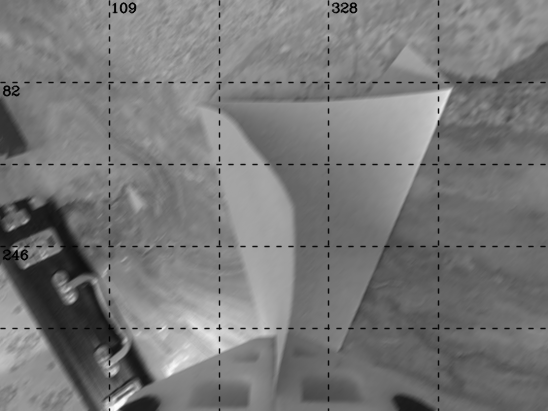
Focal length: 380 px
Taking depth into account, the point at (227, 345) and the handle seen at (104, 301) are 26 cm apart.
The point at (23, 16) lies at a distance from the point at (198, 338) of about 24 cm.
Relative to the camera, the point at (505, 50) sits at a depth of 7 cm.
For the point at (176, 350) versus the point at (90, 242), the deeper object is the point at (90, 242).
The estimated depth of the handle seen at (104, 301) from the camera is 42 cm.
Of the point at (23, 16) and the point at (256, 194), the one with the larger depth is the point at (23, 16).
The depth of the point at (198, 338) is 26 cm.
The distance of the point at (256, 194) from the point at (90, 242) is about 30 cm.
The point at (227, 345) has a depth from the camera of 23 cm.
